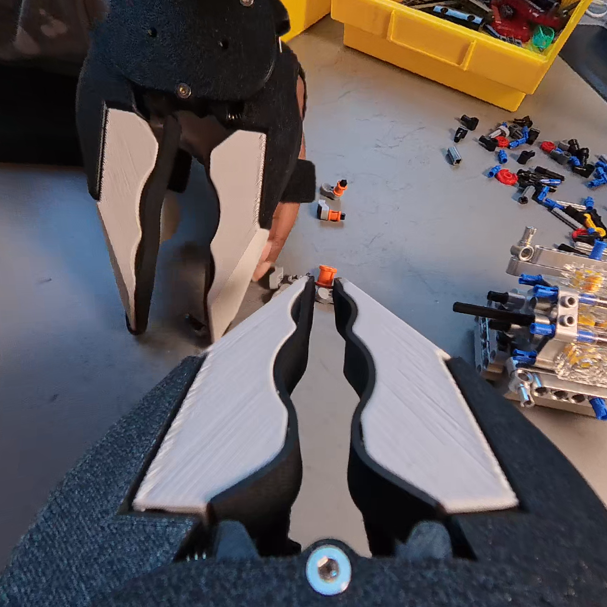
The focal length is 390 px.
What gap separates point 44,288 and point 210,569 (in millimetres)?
216

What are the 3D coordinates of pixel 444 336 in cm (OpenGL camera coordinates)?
(8.2, -2.0, -21.4)

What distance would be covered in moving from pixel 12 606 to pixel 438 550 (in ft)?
0.19

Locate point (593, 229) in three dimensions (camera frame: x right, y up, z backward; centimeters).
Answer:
(20.7, 5.1, -26.3)

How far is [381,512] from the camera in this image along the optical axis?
70 mm

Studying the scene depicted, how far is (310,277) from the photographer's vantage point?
0.461 ft

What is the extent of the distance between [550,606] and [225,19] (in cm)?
20.5

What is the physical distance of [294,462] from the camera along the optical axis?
0.233 feet

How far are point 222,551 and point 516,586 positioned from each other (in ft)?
0.13

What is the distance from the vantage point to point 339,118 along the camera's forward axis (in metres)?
0.34

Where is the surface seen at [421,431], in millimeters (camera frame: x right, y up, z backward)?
(24, -26, -74)

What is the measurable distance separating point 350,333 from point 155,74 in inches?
5.69

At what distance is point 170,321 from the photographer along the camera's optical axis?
0.21 metres

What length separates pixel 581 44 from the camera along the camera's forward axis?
45.9 cm

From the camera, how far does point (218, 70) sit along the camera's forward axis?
0.555 ft

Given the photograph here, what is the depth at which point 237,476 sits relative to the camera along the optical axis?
0.07 meters

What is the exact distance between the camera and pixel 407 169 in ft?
0.99

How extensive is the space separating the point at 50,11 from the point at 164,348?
8.12 inches
